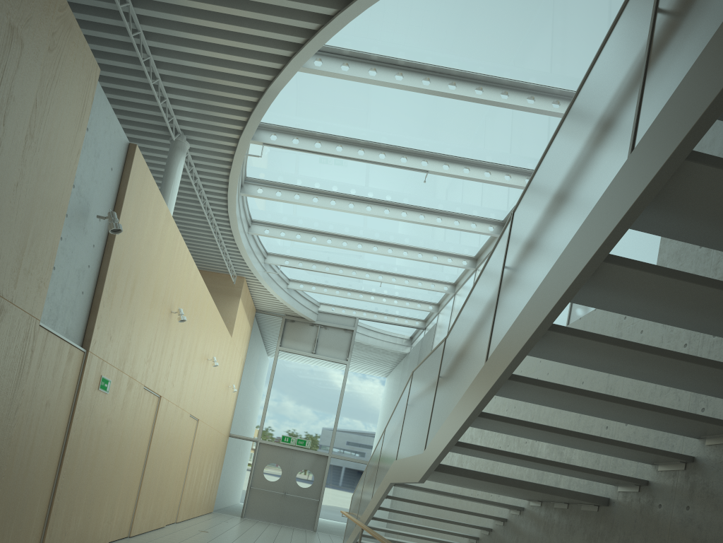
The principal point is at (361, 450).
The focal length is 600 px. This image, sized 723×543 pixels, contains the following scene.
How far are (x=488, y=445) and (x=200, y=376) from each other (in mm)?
5486

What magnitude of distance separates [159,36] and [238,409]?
10.9 meters

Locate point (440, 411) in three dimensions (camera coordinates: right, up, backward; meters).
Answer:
(0.62, 0.31, -4.67)

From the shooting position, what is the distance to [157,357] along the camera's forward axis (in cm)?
793

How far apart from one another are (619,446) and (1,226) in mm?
4230

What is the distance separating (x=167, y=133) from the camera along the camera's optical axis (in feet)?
25.3

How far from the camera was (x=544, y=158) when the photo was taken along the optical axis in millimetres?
3284

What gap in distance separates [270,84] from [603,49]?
473 cm

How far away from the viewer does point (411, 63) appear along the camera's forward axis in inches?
257

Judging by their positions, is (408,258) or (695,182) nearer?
(695,182)

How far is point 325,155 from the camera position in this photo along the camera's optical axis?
27.1 ft

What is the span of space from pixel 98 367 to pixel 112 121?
7.30ft

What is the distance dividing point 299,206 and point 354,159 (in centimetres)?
252

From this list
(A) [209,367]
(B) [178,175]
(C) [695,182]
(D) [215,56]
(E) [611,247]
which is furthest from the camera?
(A) [209,367]

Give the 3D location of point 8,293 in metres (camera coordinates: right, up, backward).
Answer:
(-2.41, 1.08, -4.09)

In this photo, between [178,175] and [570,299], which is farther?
[178,175]

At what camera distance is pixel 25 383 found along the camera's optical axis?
457 cm

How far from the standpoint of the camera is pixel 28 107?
3886 millimetres

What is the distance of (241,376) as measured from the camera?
16.2 meters

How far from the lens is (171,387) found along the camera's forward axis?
29.6 feet

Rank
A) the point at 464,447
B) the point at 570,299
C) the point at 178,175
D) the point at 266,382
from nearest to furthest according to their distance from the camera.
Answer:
1. the point at 570,299
2. the point at 464,447
3. the point at 178,175
4. the point at 266,382

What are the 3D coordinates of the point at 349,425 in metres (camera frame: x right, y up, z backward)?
(-0.32, 0.72, -16.65)

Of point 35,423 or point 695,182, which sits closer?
point 695,182
